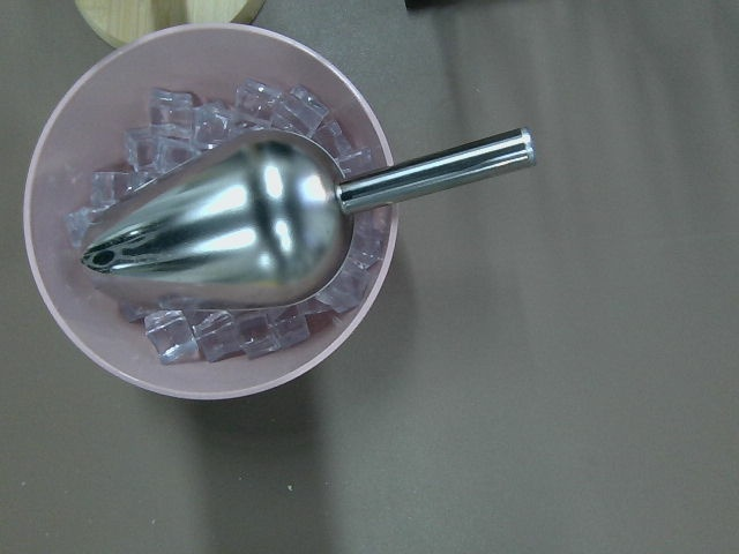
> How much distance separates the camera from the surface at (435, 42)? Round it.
Estimated at 38cm.
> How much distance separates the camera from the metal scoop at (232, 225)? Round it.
Estimated at 27cm.
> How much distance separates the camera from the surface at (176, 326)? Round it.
Estimated at 31cm.
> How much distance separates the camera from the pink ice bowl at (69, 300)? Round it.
Estimated at 29cm.
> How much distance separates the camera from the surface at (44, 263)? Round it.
Estimated at 29cm.
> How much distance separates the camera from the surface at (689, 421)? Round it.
Estimated at 36cm.
